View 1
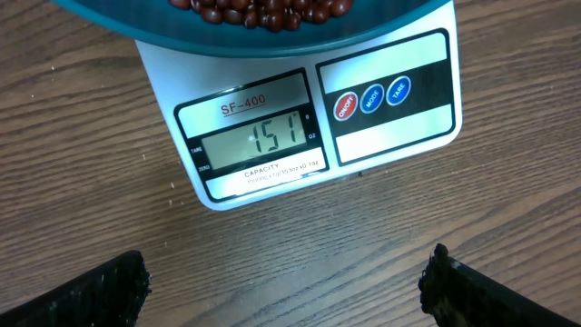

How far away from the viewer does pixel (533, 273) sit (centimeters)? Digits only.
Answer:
20.6
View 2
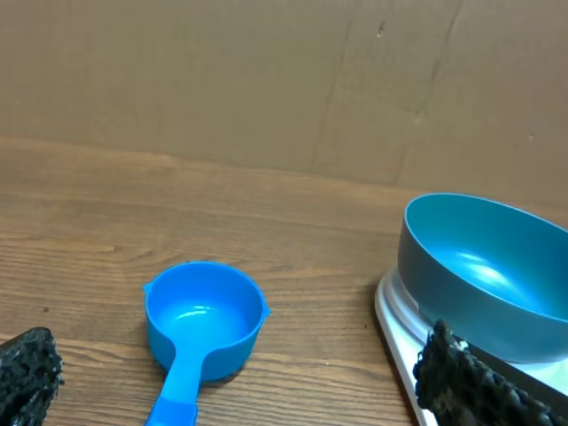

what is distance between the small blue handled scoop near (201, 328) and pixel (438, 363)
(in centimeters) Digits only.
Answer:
23.5
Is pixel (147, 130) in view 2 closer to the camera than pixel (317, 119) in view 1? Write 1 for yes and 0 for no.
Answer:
0
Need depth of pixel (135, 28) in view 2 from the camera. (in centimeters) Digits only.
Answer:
50.9
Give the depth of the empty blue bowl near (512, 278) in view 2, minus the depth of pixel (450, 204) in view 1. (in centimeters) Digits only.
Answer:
19.3
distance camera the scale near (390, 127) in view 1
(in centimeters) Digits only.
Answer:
16.0
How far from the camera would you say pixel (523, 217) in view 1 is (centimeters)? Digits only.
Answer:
19.6
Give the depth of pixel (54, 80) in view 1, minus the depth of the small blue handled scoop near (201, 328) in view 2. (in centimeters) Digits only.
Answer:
-14.2
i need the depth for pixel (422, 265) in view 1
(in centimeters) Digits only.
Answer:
19.8
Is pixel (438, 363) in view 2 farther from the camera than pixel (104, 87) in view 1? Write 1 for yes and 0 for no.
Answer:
0
